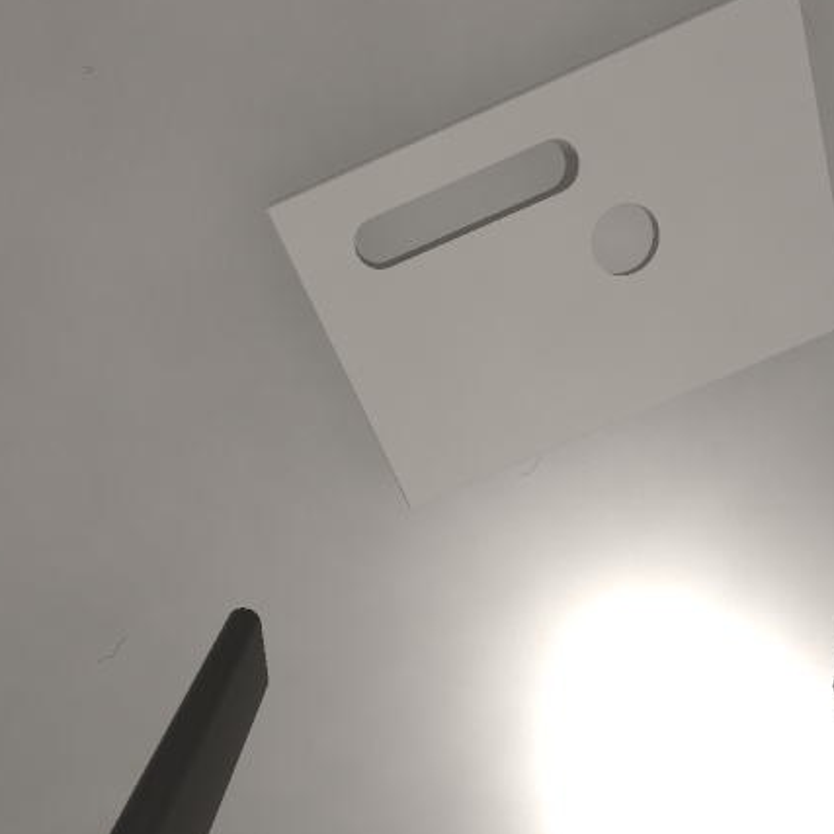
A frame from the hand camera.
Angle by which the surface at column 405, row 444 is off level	0 degrees
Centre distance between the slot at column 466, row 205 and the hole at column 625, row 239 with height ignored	31 millimetres
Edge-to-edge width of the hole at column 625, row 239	13 millimetres
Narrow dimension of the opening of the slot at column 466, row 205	9 millimetres
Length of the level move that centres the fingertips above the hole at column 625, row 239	58 millimetres
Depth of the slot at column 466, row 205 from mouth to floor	9 millimetres
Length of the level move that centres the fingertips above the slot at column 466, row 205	58 millimetres
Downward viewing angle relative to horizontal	70 degrees
